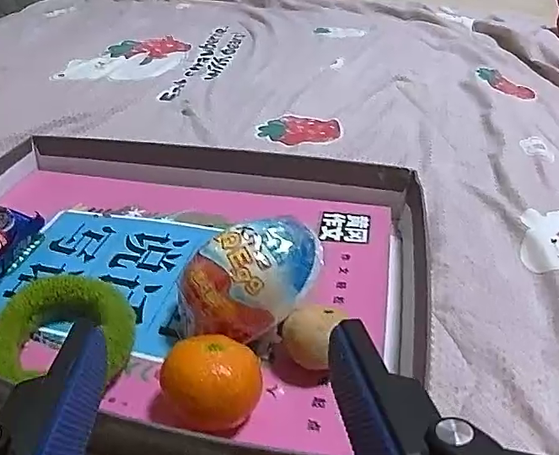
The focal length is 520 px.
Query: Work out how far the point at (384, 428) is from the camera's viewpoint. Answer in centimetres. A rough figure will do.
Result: Depth: 8 centimetres.
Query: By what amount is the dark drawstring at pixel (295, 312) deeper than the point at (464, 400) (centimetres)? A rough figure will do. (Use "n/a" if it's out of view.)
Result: n/a
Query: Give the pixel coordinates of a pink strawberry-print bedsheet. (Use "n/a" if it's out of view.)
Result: (481, 132)
